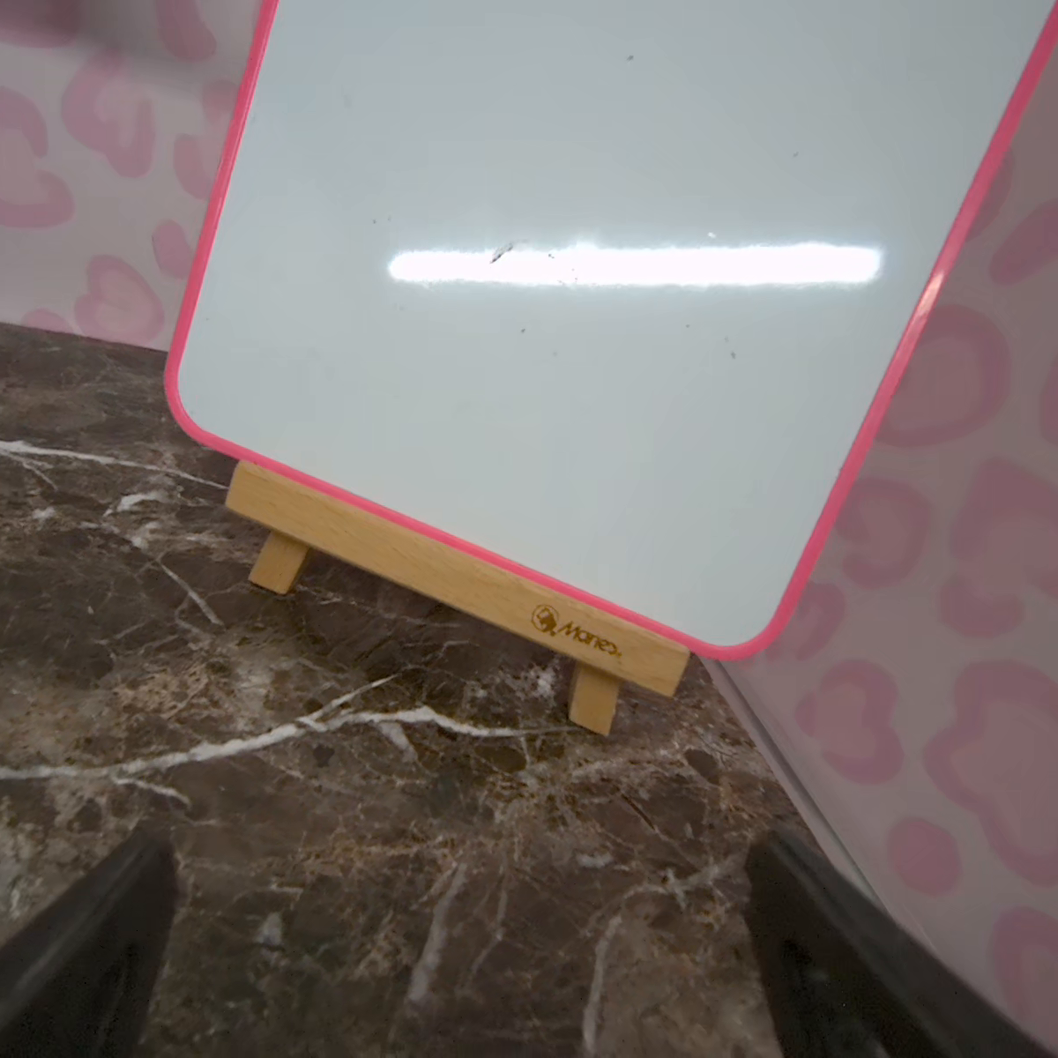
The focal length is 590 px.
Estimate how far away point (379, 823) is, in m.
0.207
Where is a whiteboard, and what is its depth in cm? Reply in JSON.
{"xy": [577, 240], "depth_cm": 23.2}
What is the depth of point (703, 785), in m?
0.262
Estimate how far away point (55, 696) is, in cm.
20.8
